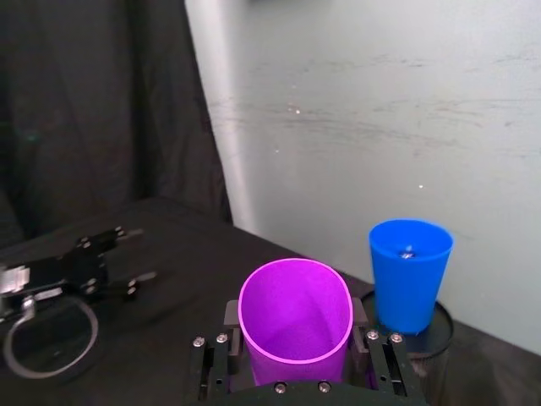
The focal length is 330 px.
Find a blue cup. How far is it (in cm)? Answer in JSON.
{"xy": [408, 273], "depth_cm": 23.6}
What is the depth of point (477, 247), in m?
0.655
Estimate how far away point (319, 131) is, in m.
0.819
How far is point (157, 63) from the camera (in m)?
0.852
